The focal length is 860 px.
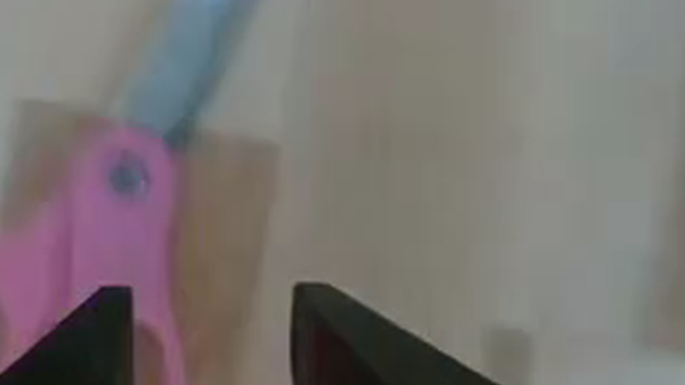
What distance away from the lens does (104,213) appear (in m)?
0.139

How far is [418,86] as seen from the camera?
163mm

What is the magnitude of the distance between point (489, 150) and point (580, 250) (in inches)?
1.00

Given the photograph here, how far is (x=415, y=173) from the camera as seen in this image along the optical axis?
16.2 cm

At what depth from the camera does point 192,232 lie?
15.0cm

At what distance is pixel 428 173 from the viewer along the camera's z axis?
0.163 meters

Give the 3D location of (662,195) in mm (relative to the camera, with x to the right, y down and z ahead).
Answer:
(58, 0, 177)

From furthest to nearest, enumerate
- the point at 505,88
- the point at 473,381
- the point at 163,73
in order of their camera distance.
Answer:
the point at 505,88, the point at 163,73, the point at 473,381

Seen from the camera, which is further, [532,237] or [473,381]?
[532,237]

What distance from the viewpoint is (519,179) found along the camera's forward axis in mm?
169

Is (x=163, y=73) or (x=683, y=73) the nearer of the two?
(x=163, y=73)

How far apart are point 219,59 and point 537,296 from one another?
0.073 metres

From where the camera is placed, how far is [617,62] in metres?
0.175

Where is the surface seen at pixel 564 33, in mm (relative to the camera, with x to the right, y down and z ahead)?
(40, -30, 172)

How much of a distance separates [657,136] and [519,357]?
4.9 centimetres

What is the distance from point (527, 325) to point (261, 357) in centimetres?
5.0

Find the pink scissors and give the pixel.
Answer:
(62, 290)

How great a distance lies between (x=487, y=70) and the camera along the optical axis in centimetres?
16.7
